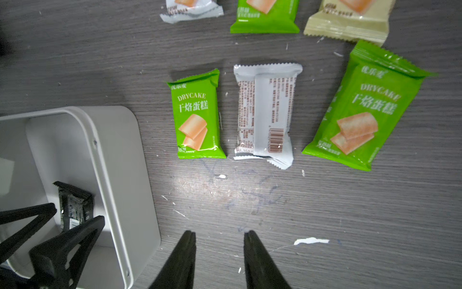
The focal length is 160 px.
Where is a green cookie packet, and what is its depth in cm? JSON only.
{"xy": [263, 16], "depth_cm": 12.4}
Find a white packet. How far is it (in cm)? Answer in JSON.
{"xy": [267, 82], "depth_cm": 13.3}
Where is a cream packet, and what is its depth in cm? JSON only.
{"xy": [350, 20], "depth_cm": 11.4}
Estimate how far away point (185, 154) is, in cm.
17.3
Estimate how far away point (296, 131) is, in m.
0.151
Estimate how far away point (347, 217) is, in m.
0.157
